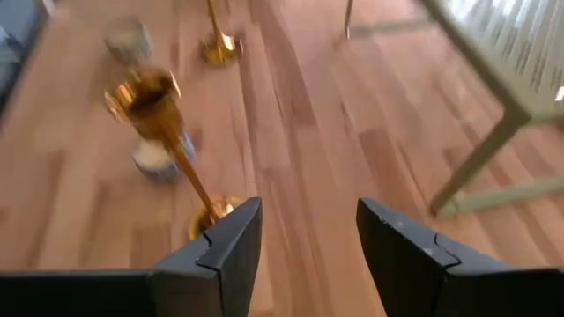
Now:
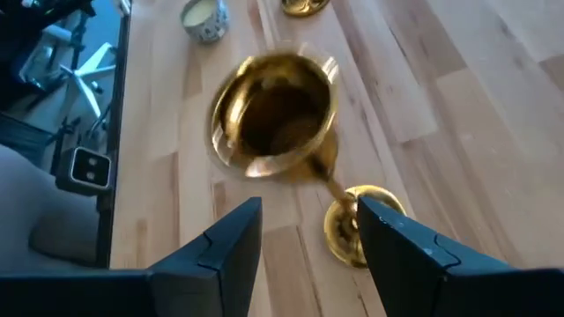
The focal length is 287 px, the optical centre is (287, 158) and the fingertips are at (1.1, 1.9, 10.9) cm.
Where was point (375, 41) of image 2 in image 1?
[262, 95]
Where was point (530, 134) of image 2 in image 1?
[344, 179]
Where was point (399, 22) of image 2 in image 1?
[282, 86]
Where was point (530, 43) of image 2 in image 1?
[355, 120]
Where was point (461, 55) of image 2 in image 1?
[315, 118]
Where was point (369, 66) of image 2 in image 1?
[254, 111]
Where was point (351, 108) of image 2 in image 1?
[234, 140]
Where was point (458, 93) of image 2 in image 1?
[308, 143]
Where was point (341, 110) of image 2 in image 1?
[226, 138]
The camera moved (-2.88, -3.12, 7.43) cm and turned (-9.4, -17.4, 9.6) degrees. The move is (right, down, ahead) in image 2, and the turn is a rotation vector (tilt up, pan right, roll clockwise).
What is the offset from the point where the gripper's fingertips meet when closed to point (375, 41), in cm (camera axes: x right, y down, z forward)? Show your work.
Same point in image 1: (262, 95)
Lens distortion: small
Without the rotation = (262, 95) rotated by (9.4, 17.4, -9.6) degrees = (336, 40)
Shift in x = 336 − 375 = -39 px
Pixels from centre = 336 − 287 = 49 px
Depth = (focal length × move right − pixels from centre × move ahead) / shift = (287 × (-2.88) − 49 × 7.43) / (-39) = (-826.56 − 364.07) / (-39) = -1190.63 / (-39) = 30.5 cm
Right of the camera ≈ 9.5 cm
Down from the camera ≈ -12.6 cm
Offset = (right, down, depth) − fingertips = (9.5, -12.6, 30.5) − (1.1, 1.9, 10.9) = (8.4, -14.5, 19.6) cm
Between the fingers? no
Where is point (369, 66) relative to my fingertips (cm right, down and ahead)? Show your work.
Same point in image 1: (254, 111)
Lens distortion: small
Without the rotation = (254, 111) rotated by (9.4, 17.4, -9.6) degrees = (330, 59)
Shift in x = 330 − 369 = -39 px
Pixels from centre = 330 − 287 = 43 px
Depth = (focal length × move right − pixels from centre × move ahead) / shift = (287 × (-2.88) − 43 × 7.43) / (-39) = (-826.56 − 319.49) / (-39) = -1146.05 / (-39) = 29.4 cm
Right of the camera ≈ 8.5 cm
Down from the camera ≈ -9.6 cm
Offset = (right, down, depth) − fingertips = (8.5, -9.6, 29.4) − (1.1, 1.9, 10.9) = (7.4, -11.5, 18.5) cm
Between the fingers? no
